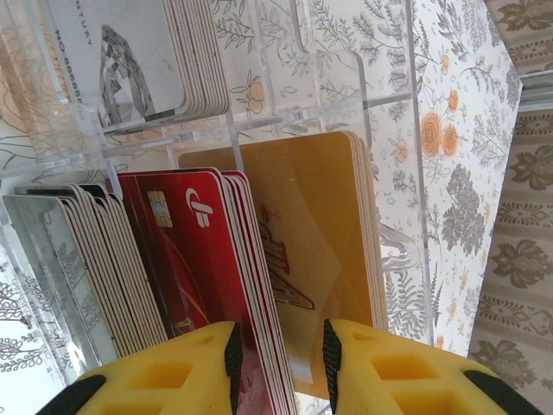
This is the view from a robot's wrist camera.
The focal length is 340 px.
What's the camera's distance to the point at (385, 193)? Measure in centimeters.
26.4 cm

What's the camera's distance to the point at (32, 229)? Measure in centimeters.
11.4 cm

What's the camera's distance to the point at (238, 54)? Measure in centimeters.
16.7 cm

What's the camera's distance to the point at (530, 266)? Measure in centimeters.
45.3 cm

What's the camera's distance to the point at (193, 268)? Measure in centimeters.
9.7 cm

